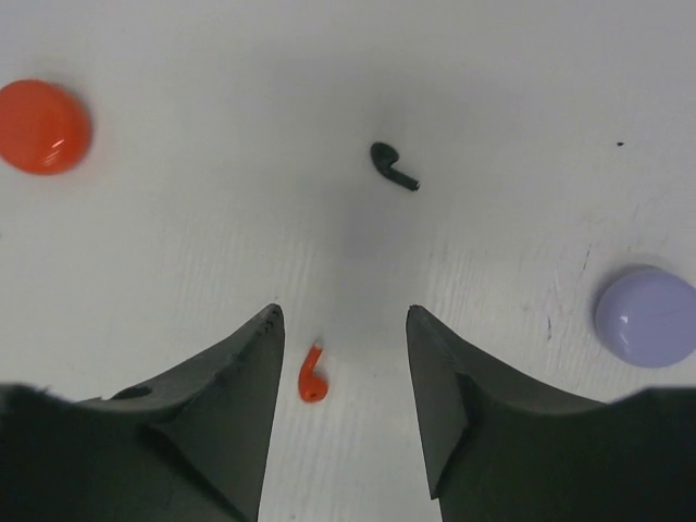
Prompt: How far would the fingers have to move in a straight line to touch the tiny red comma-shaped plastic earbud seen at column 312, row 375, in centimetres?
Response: 10.2 centimetres

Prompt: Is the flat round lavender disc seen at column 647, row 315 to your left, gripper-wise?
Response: no

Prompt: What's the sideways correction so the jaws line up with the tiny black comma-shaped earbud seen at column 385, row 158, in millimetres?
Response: right by 20 millimetres

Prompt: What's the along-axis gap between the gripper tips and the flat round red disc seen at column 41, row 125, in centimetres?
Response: 11.1 centimetres

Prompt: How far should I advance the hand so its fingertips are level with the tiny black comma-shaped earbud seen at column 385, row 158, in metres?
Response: 0.101 metres

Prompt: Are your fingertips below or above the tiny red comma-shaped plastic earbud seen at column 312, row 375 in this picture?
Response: above

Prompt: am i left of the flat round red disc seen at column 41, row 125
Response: no

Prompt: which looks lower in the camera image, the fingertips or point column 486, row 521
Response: point column 486, row 521

